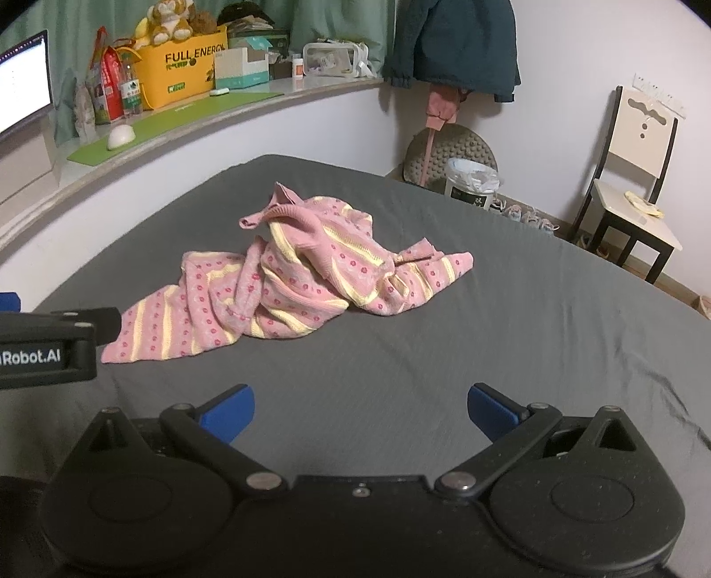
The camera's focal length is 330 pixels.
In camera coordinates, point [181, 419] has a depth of 3.0 inches.
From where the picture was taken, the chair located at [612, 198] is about 40.6 inches away.
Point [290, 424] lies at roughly 12.1 inches from the camera.
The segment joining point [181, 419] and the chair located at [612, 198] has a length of 60.5 inches.
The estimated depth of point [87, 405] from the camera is 11.0 inches.
